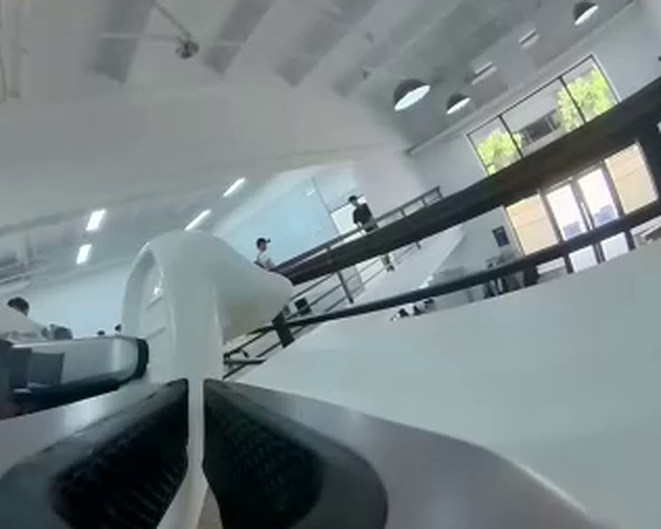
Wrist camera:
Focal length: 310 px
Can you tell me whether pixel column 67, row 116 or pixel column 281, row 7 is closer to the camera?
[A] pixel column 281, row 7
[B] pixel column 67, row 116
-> B
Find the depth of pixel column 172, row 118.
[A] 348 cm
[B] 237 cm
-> A
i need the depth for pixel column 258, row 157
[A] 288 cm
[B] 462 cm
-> B
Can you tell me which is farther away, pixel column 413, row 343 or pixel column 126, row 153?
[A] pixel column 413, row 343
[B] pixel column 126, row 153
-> B
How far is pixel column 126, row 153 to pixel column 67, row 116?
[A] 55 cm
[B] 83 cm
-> B
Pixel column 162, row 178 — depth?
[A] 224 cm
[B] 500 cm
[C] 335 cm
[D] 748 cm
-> C
